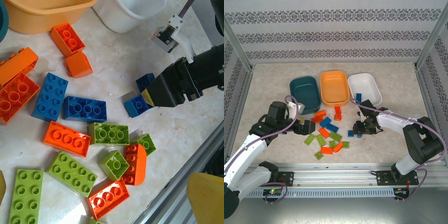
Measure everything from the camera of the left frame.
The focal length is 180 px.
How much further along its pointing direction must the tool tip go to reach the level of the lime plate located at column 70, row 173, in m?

0.109 m

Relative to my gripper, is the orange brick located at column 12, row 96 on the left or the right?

Left

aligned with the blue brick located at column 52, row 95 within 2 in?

No

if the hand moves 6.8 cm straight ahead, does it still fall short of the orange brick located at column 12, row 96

Yes

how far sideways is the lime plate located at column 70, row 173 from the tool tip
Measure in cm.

3.3 cm left

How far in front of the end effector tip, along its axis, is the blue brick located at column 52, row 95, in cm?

16.7 cm

